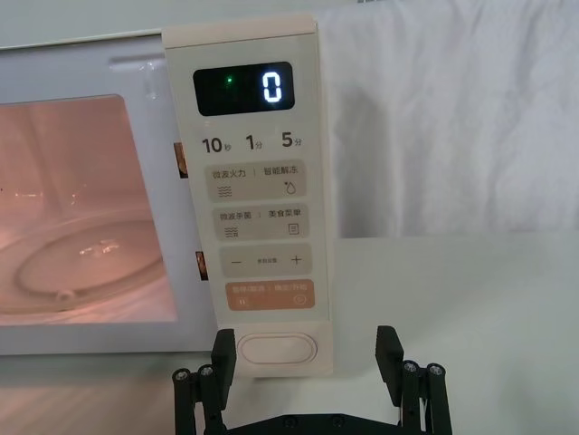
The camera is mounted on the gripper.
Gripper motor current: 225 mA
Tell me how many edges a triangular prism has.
A triangular prism has nine edges.

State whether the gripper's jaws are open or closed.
Open

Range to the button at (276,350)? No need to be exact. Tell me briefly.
Looks like 26 centimeters.

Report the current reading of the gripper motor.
The gripper motor current is 225 mA.

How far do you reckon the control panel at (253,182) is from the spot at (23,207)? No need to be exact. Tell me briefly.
About 46 centimeters apart.

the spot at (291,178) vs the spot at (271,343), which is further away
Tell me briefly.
Looks like the spot at (271,343).

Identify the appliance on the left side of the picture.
It is a white microwave oven.

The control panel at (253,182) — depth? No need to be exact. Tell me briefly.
Estimated at 21 centimeters.

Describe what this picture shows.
A black two-fingered gripper is in front of a white microwave with a lit display reading 0, several buttons on its control panel and a white cloth hanging to the right.

